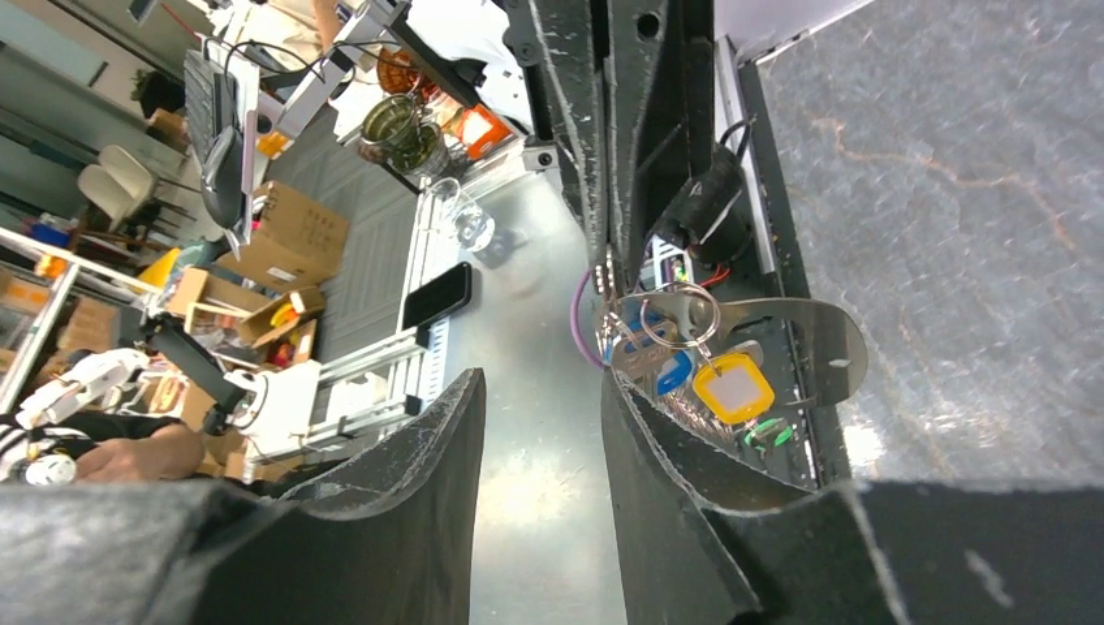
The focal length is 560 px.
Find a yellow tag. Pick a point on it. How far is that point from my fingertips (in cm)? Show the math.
Where the fingertips would meet: pixel (541, 380), depth ≈ 14.9 cm
Yellow tag: pixel (737, 393), depth ≈ 17.4 cm
Ahead = object depth - fingertip depth = 17.4 - 14.9 = 2.5 cm
Right of the fingertips ≈ 6.0 cm
Down from the fingertips ≈ 0.7 cm
Straight-line distance = √(ahead² + right² + down²) = √(2.5² + 6.0² + 0.7²) = 6.5 cm
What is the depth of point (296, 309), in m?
2.69
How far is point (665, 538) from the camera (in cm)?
6.7
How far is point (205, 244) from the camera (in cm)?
323.7
